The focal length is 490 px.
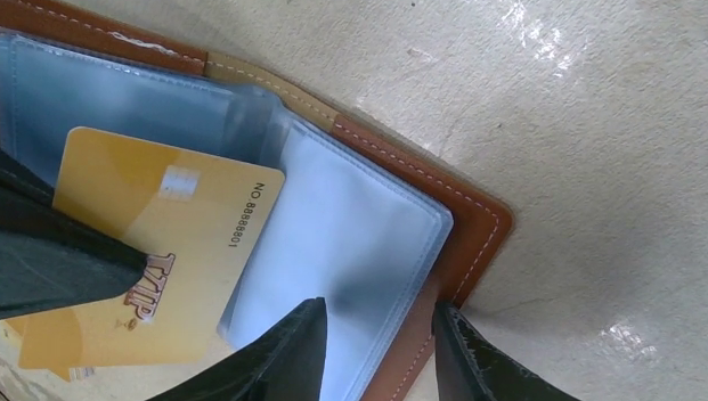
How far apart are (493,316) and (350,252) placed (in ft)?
0.154

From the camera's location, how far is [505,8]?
0.378 ft

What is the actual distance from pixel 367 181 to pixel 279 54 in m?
0.047

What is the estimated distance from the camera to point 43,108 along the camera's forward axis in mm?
135

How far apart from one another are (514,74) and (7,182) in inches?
4.87

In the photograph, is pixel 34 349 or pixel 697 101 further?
pixel 34 349

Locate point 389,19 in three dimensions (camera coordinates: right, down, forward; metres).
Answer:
(0.010, -0.047, 0.130)

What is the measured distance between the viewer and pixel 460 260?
14.0 cm

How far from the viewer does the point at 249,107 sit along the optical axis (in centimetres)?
14.8

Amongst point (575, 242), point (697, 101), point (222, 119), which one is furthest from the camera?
point (222, 119)

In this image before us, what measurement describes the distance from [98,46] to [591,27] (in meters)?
0.128

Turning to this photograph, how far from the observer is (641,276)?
4.64 inches

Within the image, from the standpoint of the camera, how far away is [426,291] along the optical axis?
5.80 inches

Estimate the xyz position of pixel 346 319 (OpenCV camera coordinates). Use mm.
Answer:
(-2, 38, 155)

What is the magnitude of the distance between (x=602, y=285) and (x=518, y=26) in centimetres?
7.0

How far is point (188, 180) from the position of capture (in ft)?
0.451

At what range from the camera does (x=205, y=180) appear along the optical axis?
14.0cm

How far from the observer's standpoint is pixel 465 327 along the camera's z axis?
0.113m

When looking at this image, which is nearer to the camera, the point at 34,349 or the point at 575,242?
the point at 575,242

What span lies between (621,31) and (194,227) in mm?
123

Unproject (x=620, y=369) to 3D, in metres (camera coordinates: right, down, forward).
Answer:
(0.075, 0.048, 0.128)

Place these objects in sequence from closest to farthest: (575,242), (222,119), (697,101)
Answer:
(697,101), (575,242), (222,119)

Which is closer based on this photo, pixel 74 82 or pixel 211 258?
pixel 74 82
